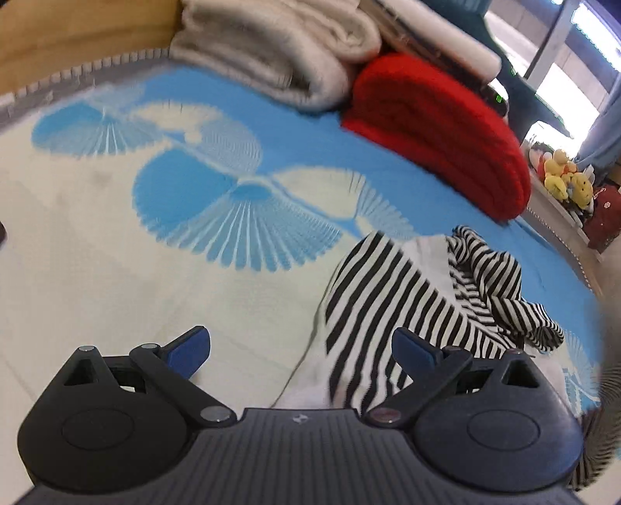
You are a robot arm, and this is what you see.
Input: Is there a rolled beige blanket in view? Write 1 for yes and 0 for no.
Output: 1
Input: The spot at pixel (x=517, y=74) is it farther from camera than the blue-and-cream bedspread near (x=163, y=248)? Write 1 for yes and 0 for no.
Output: 1
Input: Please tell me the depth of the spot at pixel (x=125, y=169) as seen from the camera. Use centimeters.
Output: 30.3cm
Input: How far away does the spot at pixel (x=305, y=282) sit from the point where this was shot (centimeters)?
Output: 29.7cm
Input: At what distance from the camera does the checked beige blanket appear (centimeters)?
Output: not visible
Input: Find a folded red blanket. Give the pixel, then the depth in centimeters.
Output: (x=434, y=128), 59.2cm
